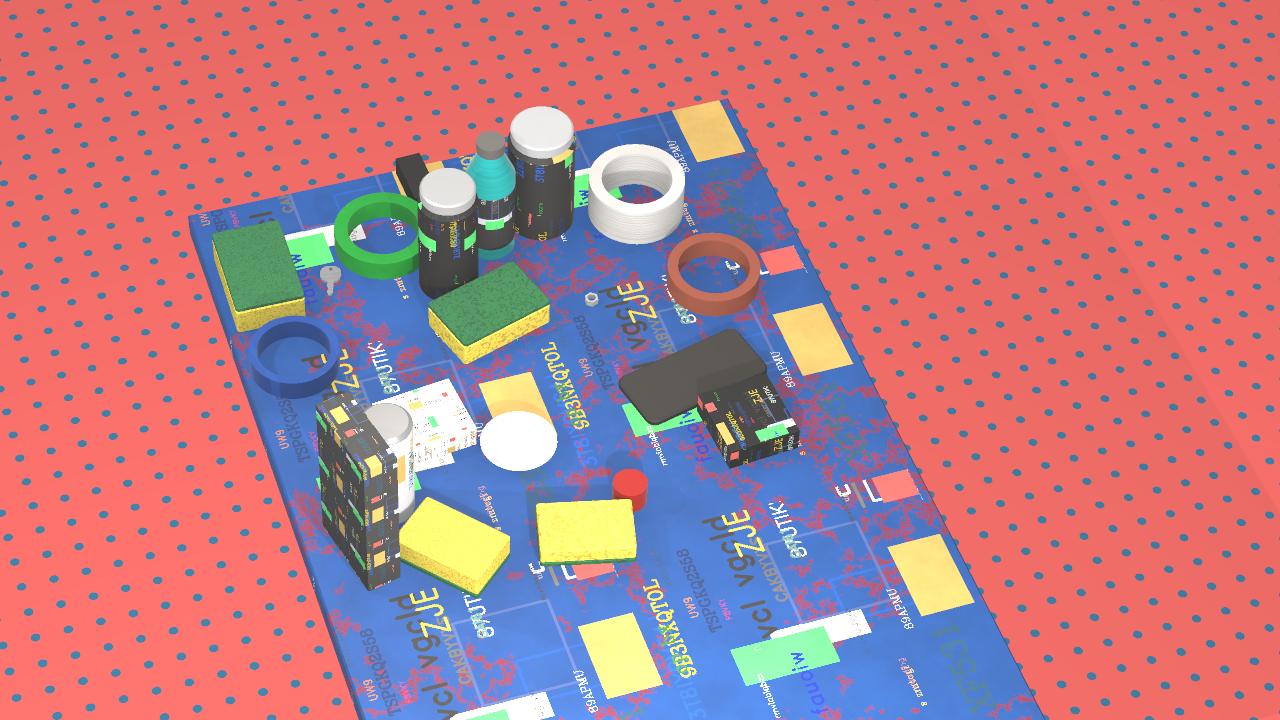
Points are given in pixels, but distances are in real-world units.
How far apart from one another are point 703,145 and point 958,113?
3.235 feet

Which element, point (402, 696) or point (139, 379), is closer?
point (402, 696)

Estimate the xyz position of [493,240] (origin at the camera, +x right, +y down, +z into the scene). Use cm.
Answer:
(-15.5, -12.6, 342.1)

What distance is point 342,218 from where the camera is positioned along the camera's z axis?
3442 mm

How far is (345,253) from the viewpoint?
341.3 centimetres

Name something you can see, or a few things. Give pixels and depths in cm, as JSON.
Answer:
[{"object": "jar", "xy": [447, 231], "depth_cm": 331.1}]

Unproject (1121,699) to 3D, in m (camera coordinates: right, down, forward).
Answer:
(0.571, 0.402, 3.836)

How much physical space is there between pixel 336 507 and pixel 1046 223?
59.40 inches

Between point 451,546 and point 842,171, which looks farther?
point 842,171

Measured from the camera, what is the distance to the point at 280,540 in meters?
3.945

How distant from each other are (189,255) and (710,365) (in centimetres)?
112.9

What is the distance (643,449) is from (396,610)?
0.318 metres

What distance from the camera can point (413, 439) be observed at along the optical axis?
3.241m

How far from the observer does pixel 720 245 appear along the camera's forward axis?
3.446 metres

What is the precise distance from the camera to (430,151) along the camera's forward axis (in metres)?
4.390

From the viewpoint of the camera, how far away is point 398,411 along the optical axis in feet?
10.257

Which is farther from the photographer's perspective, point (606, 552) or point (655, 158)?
point (655, 158)

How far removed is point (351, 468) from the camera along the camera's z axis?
9.969 ft
